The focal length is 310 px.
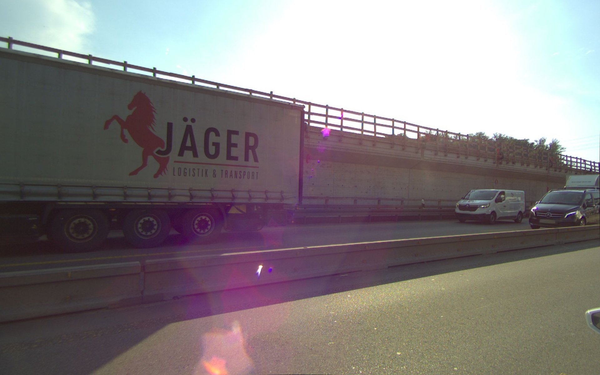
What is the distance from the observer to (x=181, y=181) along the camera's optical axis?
7811 millimetres

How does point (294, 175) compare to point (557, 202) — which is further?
point (557, 202)

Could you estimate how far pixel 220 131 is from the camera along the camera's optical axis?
26.6 feet

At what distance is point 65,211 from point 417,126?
67.6 feet

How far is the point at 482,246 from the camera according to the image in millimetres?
7901

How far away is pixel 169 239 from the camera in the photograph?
27.0 ft

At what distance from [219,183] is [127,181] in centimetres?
217

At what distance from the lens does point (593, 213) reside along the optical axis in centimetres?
1461

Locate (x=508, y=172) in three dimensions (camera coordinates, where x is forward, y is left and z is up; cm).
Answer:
(2961, -1984, 161)

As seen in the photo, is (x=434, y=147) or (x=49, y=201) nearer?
(x=49, y=201)

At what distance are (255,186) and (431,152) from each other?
58.9ft

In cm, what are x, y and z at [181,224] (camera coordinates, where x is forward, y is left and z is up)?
(973, 383, -107)

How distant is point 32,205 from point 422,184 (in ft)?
74.6

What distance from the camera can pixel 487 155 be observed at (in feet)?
87.1

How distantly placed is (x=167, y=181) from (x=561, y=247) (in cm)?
1072

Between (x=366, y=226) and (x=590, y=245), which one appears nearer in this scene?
(x=590, y=245)

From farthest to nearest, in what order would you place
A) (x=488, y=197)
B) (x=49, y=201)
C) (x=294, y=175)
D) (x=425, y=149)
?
(x=425, y=149) → (x=488, y=197) → (x=294, y=175) → (x=49, y=201)

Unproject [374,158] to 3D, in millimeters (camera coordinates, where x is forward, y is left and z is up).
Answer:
(20458, -4773, 2021)

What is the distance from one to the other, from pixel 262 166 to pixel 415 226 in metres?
7.79

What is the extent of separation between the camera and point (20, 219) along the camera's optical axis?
6185 mm

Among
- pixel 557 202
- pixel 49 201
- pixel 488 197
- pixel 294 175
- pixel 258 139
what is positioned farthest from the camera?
pixel 488 197

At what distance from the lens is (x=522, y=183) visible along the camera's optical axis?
105 ft

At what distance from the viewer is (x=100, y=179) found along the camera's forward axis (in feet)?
22.7
